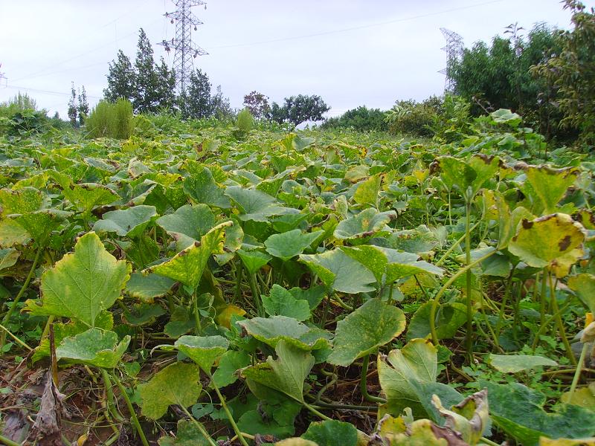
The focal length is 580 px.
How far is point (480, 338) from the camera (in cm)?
142.9
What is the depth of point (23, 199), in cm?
145.8
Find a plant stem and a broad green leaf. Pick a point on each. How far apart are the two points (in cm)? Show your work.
Plant stem: pixel (468, 281), depth ≈ 139.4 cm
Broad green leaf: pixel (82, 282), depth ≈ 136.6 cm
Difference across the image ≈ 92.1 cm
Depth difference = 139.4 − 136.6 = 2.8 cm
Total distance = √(difference across the image² + depth difference²) = √(92.1² + 2.8²) = 92.1 cm
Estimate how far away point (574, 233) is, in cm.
133.1
